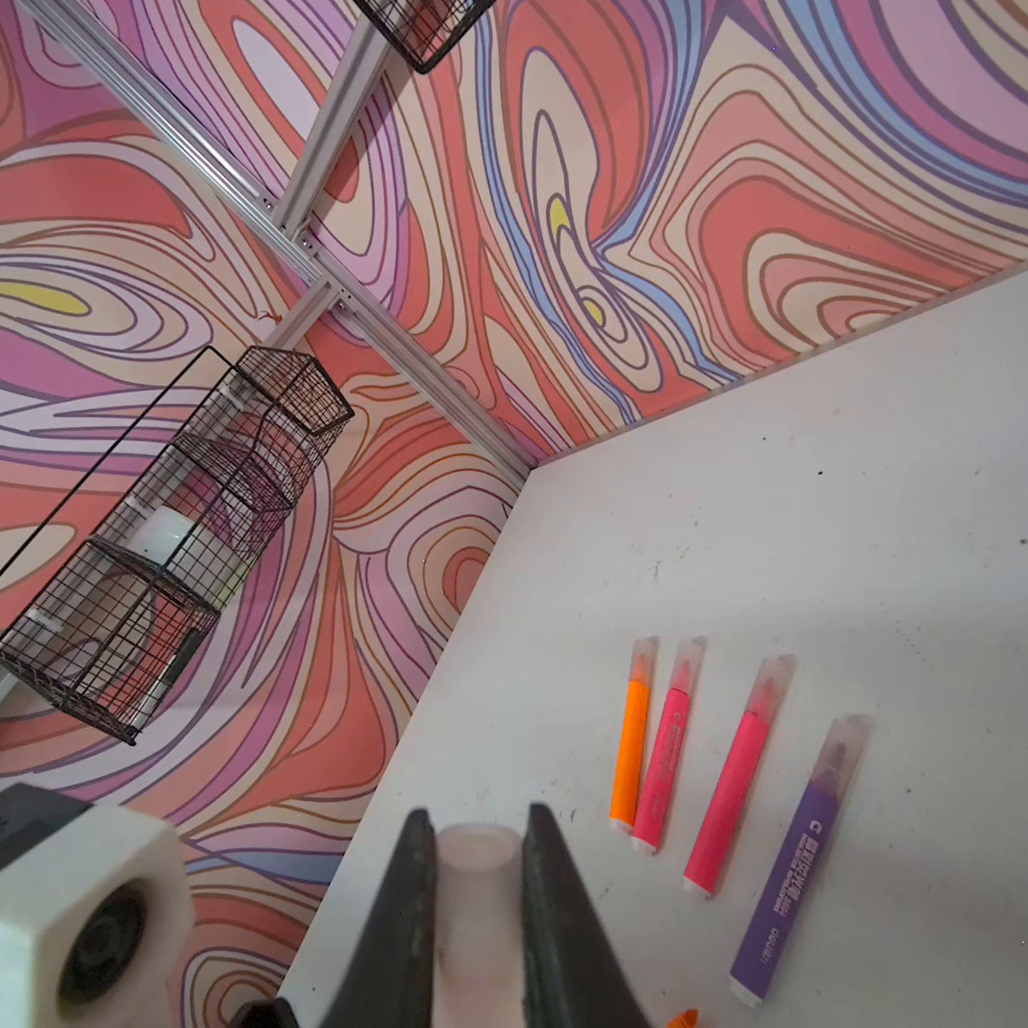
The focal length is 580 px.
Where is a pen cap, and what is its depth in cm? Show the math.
Pixel: (773, 684)
Edges: (758, 717), (783, 654)
Span in pixels = √((783 - 758)² + (717 - 654)²) = 68 px
Actual span ≈ 4.1 cm
Distance from the camera = focal length × actual span / span in pixels = 580 × 4.1 / 68 = 35.0 cm
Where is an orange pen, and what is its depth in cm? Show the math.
Pixel: (628, 770)
Edges: (620, 830), (646, 638)
Span in pixels = √((646 - 620)² + (830 - 638)²) = 194 px
Actual span ≈ 13.5 cm
Distance from the camera = focal length × actual span / span in pixels = 580 × 13.5 / 194 = 40.4 cm
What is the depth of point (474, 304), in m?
0.736
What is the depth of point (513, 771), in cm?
49.6
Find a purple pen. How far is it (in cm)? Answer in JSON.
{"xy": [801, 857], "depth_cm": 28.9}
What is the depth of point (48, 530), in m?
0.581
